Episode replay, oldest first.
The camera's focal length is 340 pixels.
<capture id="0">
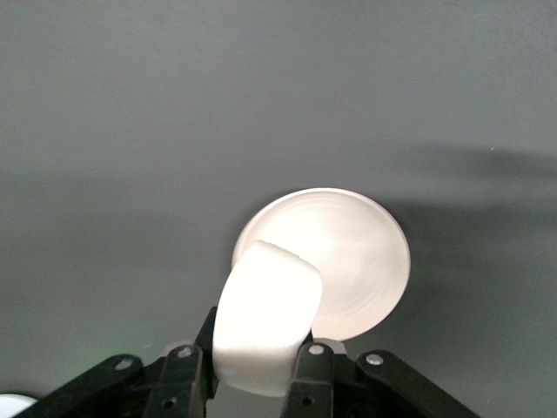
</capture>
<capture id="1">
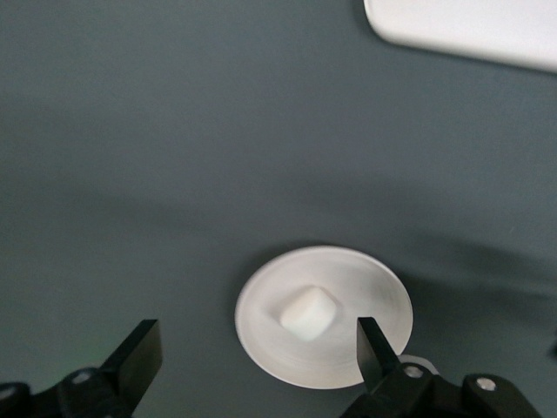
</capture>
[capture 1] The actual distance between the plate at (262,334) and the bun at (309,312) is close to 62 millimeters.
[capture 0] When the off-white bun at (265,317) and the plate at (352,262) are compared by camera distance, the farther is the plate.
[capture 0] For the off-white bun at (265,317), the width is 36 millimeters.
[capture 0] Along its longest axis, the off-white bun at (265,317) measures 56 millimeters.
